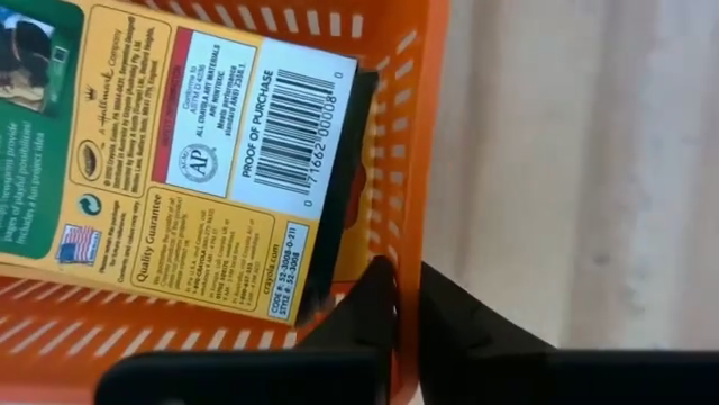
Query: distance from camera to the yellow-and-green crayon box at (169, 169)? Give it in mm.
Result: 104mm
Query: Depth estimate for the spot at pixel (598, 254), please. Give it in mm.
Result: 146mm
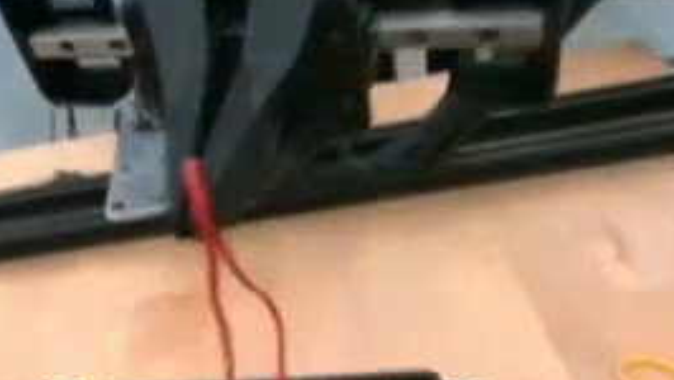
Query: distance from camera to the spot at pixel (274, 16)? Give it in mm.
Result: 239mm
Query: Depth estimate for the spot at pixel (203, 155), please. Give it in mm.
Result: 227mm
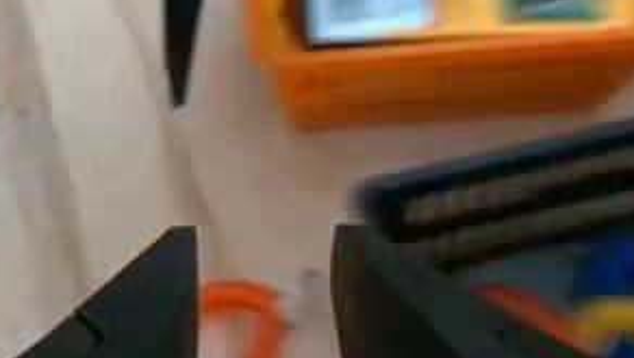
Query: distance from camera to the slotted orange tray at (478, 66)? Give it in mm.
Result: 239mm
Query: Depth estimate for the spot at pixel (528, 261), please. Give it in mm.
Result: 245mm
